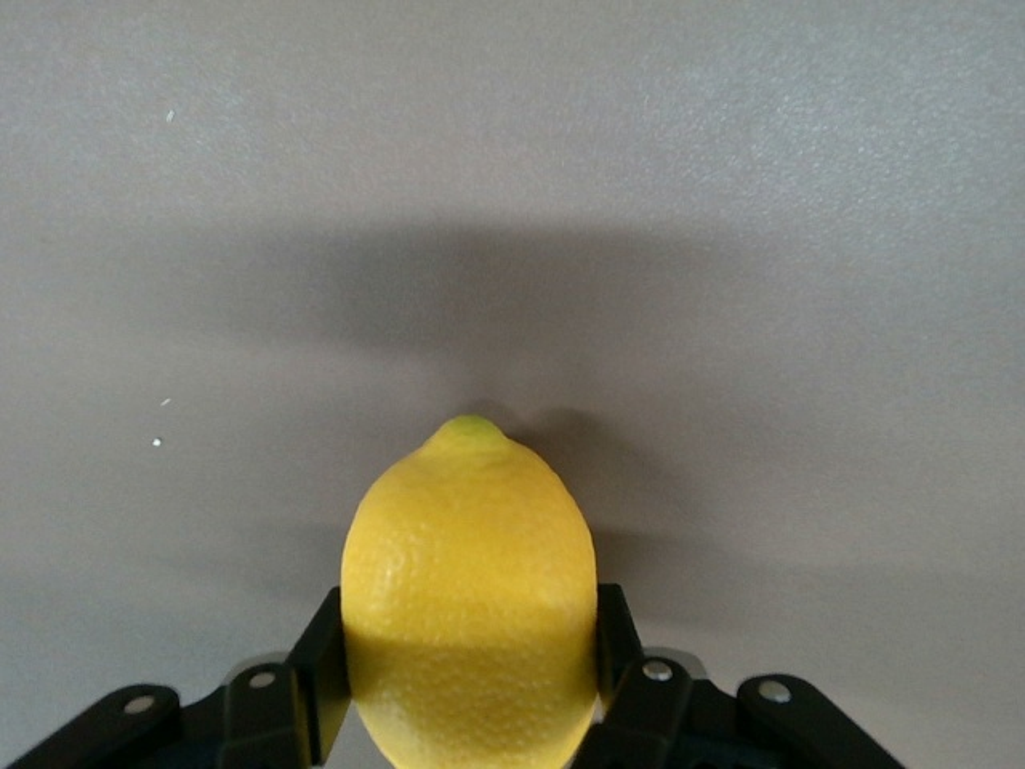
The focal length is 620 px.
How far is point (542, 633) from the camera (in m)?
0.133
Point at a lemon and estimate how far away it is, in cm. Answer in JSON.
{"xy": [471, 580], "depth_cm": 13.3}
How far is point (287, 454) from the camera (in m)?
0.189
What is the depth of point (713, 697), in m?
0.112
